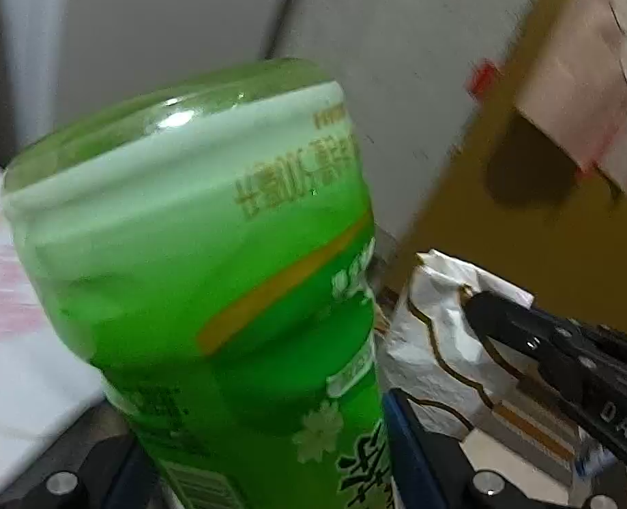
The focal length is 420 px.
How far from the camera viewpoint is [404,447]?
0.093 metres

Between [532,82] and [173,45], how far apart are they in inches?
22.01

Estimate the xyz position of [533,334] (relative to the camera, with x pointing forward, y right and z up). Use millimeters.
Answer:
(148, 87, -29)

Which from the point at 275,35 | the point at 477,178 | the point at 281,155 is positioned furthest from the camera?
the point at 275,35

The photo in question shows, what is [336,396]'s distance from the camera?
79 mm

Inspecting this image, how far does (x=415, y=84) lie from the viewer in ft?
2.643

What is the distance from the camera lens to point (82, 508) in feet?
0.202

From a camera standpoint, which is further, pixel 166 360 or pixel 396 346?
pixel 396 346

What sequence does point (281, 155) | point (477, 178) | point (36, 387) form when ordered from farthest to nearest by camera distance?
point (477, 178), point (36, 387), point (281, 155)

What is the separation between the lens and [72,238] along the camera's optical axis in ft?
0.184

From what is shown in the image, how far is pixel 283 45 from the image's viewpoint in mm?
877

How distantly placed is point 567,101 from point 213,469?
69.9cm

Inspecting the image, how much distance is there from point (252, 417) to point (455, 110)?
33.57 inches

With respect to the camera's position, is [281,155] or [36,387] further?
[36,387]

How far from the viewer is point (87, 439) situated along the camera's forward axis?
0.169 m

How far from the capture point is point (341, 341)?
7.8 centimetres

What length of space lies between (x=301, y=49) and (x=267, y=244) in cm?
92.5

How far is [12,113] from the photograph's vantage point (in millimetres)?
459

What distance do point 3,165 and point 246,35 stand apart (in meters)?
0.484

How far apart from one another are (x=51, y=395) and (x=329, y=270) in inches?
6.32

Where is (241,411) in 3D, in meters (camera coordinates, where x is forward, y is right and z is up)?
(0.070, -0.012, -0.028)

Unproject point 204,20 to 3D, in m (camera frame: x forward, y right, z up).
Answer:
(0.582, -0.163, 0.380)

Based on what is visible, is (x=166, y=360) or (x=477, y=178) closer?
(x=166, y=360)
